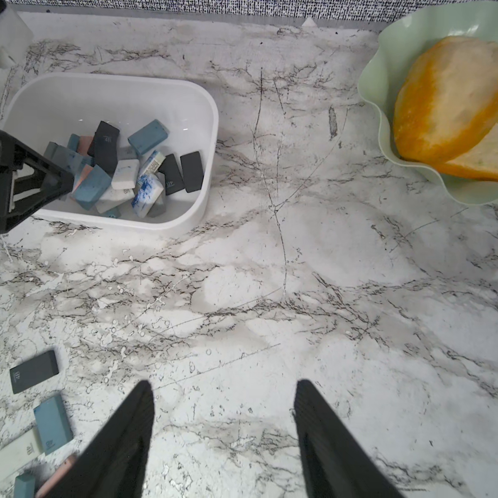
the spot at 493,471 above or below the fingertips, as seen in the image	Below
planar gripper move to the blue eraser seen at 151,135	Left 9.8 cm, up 4.1 cm
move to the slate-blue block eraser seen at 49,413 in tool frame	Left 18.1 cm, down 18.5 cm, forward 11.7 cm
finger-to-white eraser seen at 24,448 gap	30.9 cm
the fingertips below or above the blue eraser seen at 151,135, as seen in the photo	Below
